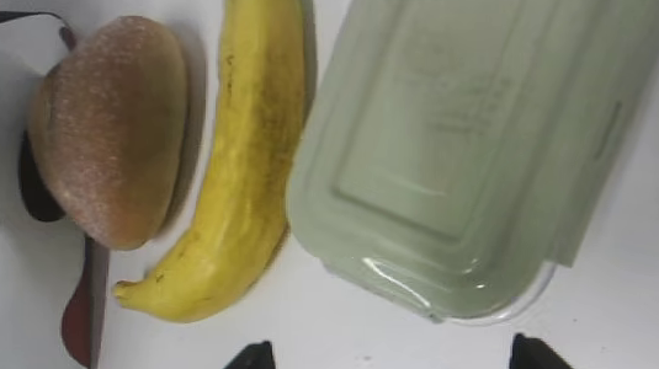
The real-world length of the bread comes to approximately 4.2 in.
